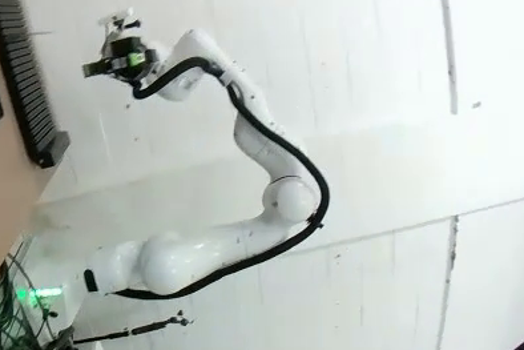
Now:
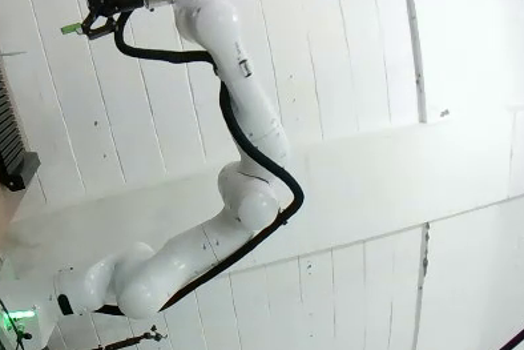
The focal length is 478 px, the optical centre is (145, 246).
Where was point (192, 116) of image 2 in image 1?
[223, 100]
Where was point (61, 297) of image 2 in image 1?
[87, 272]
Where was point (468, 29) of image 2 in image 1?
[501, 22]
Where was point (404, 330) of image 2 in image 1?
[430, 324]
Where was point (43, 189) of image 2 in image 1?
[73, 168]
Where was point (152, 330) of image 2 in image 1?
[178, 315]
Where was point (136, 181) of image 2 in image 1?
[166, 164]
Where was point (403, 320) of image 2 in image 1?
[429, 313]
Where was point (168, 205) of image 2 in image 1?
[198, 189]
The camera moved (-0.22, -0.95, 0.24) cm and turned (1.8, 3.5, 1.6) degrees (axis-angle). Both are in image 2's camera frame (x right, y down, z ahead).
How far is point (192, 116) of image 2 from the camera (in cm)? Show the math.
Match in image 1: (223, 100)
Lens distortion: too large to triangulate
Depth ≈ 204.6 cm
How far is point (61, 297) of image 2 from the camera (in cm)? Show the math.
Match in image 1: (87, 272)
Lens distortion: small
Without the rotation = (87, 272) rotated by (-1.8, -3.5, -1.6) degrees = (58, 289)
Disparity in y = 289 - 297 = -8 px, too small to triangulate
Depth ≈ 110.4 cm
